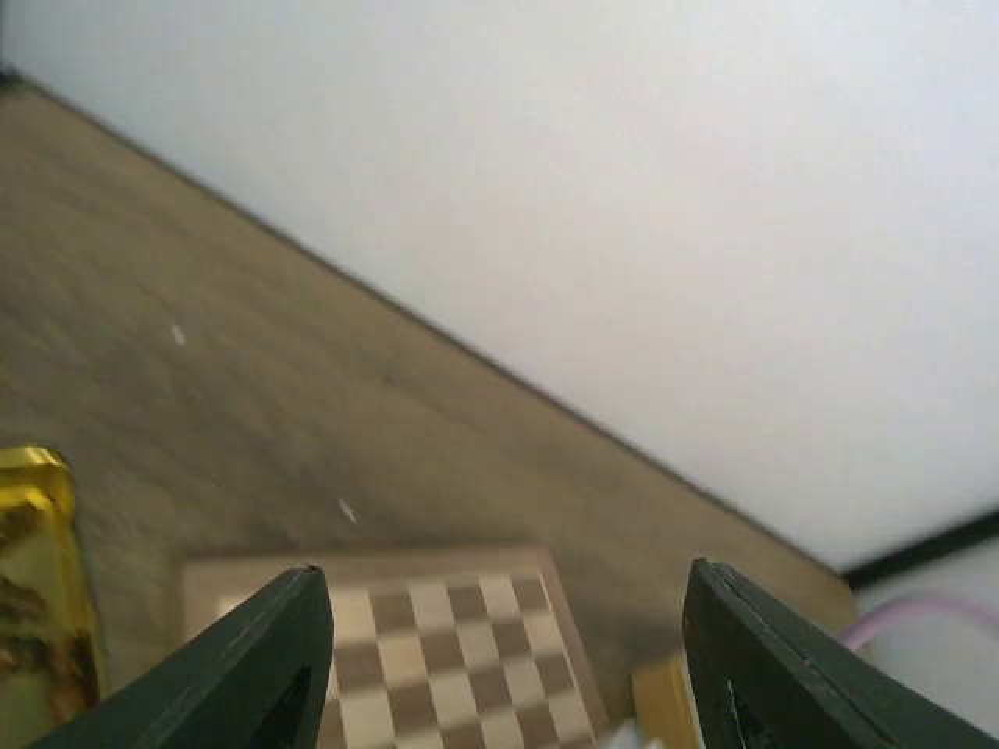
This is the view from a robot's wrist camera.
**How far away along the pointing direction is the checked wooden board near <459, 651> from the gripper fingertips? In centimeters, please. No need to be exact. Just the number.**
23

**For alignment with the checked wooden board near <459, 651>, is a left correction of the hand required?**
yes

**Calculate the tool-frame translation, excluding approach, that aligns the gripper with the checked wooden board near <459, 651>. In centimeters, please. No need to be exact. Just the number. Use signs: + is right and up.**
-3, -27

